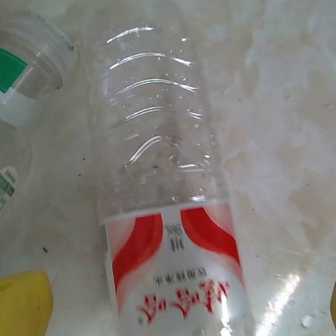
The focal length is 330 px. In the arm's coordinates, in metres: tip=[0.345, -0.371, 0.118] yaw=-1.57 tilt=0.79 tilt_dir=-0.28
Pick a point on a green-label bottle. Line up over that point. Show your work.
Green-label bottle: pixel (5, 78)
Spot straight below the gripper: (166, 285)
Error right in the picture ≈ -0.074 m
Error up in the picture ≈ 0.089 m
Picture right, in the arm's axes = (cos(yaw), sin(yaw)) = (cos(-1.57), sin(-1.57)) = (0.001, -1.000)
Picture up, in the arm's axes = (-sin(yaw), cos(yaw)) = (1.000, 0.001)
Move = error right · picture right + error up · picture up = -0.074 · (0.001, -1.000) + 0.089 · (1.000, 0.001) = (0.089, 0.074) m
New position = tip + move = (0.345, -0.371) + (0.089, 0.074) = (0.434, -0.297) m
Distance to move = √(0.089² + 0.074²) = 0.116 m
Lined up before the move (within 0.02 m)? 0.116 ≥ 0.02, so no
